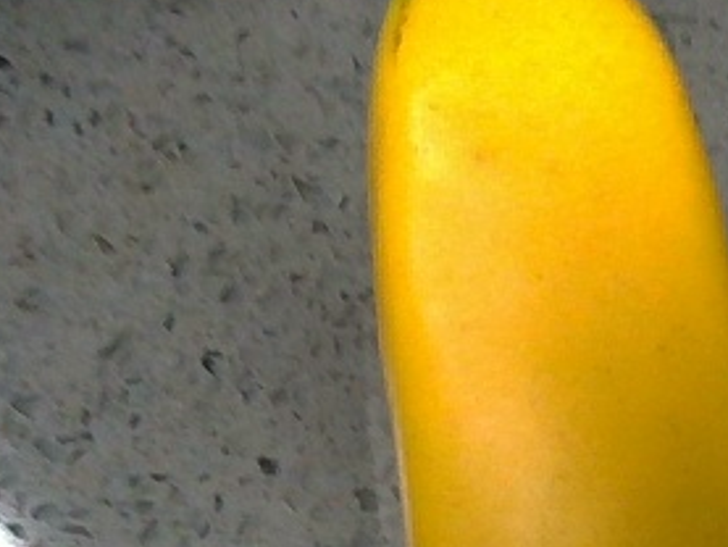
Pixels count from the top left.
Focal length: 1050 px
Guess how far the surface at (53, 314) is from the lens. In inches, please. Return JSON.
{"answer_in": 4.8}
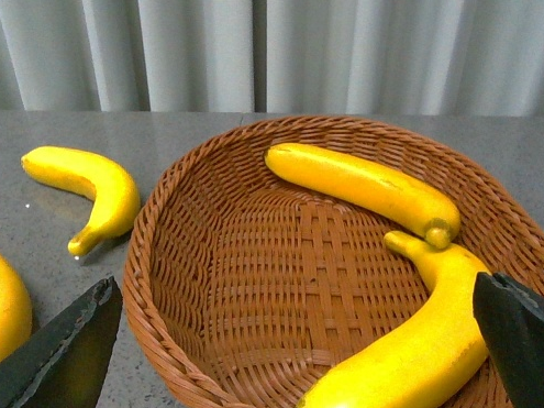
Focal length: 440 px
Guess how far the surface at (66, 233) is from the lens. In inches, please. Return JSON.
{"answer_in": 14.7}
